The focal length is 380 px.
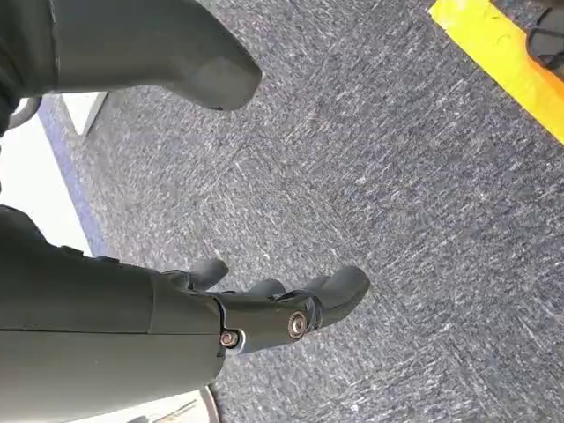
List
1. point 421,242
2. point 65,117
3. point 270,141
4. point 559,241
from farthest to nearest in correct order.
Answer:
point 65,117, point 270,141, point 421,242, point 559,241

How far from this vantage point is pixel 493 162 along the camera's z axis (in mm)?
555

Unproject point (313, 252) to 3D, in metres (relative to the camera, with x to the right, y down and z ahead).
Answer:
(0.061, 0.081, 0.757)

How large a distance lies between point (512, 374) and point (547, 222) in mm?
225

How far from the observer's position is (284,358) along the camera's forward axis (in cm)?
81.9

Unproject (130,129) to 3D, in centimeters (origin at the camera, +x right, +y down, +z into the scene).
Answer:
(-45.8, -24.9, 113.5)

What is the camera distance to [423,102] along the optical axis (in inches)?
23.98

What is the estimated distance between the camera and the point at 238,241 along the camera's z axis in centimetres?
88.3

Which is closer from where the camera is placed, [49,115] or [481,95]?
[481,95]

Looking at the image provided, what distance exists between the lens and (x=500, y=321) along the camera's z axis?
0.561m

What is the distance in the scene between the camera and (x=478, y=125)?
564 millimetres

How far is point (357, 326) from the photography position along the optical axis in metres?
0.706

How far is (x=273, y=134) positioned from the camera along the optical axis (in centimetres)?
80.0

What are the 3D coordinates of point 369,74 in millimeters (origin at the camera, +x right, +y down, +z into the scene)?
(150, -236, 663)

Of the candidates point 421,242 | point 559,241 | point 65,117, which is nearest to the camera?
point 559,241

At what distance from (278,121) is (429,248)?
1.263 ft

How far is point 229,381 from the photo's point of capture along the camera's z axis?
0.933 meters

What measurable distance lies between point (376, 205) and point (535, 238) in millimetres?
233

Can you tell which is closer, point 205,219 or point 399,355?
point 399,355

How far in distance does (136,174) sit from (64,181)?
0.523 m

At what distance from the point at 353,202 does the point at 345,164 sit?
71 millimetres

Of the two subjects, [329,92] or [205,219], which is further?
[205,219]

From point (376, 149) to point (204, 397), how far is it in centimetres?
76.7
